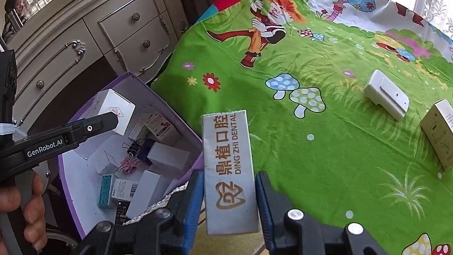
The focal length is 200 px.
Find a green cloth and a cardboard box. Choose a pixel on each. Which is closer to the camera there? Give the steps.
Green cloth: pixel (345, 163), depth: about 22.0 cm
Cardboard box: pixel (231, 211), depth: about 10.4 cm
Compare the depths: 10.4 < 22.0
Closer to the camera: cardboard box
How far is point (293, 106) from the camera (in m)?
0.281
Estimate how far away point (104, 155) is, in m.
0.377
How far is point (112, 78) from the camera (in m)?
0.587
